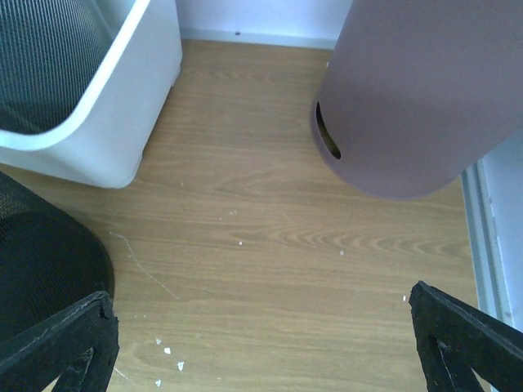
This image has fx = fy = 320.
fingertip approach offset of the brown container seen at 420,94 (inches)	7.8
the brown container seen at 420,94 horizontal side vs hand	right
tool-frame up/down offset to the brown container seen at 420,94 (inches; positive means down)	-1.3
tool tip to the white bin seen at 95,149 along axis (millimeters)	202
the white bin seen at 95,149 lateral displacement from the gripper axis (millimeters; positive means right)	-150
